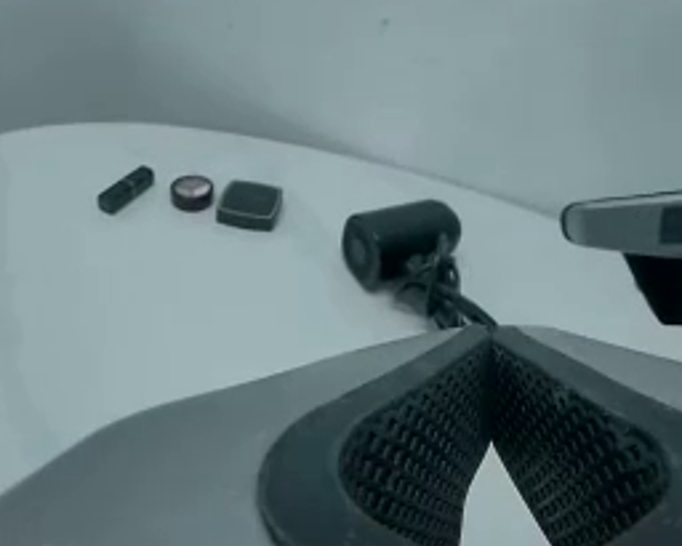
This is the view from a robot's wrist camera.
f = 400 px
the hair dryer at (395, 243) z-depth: 15.6 inches
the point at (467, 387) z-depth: 4.2 inches
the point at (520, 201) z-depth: 23.7 inches
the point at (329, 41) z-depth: 21.0 inches
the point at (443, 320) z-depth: 15.5 inches
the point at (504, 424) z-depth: 4.3 inches
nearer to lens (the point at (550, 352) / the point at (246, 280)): the point at (550, 352)
